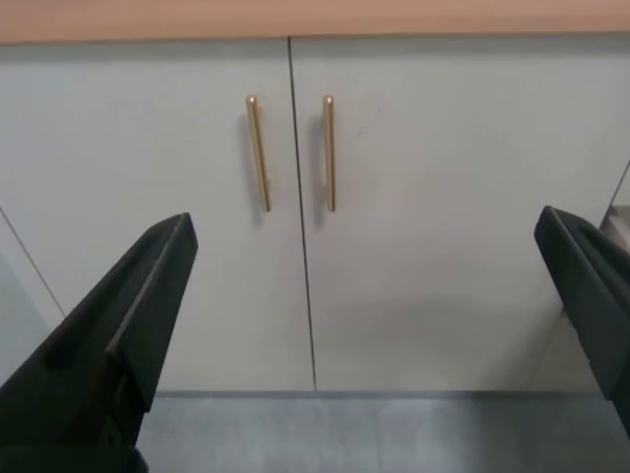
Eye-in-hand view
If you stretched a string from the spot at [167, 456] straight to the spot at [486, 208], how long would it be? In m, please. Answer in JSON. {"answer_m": 0.712}
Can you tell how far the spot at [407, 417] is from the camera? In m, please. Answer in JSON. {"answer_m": 0.878}
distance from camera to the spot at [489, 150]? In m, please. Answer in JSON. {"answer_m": 0.513}
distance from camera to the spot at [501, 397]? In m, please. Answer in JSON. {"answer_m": 0.897}
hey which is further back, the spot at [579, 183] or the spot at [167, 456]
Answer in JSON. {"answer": "spot at [167, 456]"}
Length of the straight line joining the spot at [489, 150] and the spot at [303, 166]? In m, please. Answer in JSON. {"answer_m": 0.210}
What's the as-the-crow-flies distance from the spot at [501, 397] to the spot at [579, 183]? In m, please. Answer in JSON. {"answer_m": 0.528}
